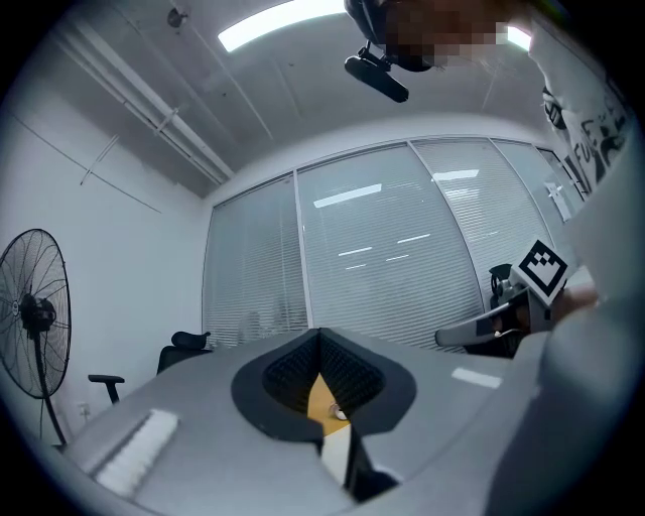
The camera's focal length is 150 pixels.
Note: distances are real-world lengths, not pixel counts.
Measure how far the spot at (x=397, y=327) and the spot at (x=258, y=151) are from each other. -> Straight line: 2.29 meters.
What's the range from the camera to the spot at (x=346, y=215)? -> It's about 1.07 meters away.
I'd like the distance from the camera to the spot at (x=256, y=179). -> That's 1.44 meters.
How far is the spot at (x=236, y=163) away from the spot at (x=227, y=260)? -> Just about 1.37 meters.
Is it the case that the spot at (x=227, y=260) lies farther from the camera than the spot at (x=236, y=163)? (yes/no) -> No.
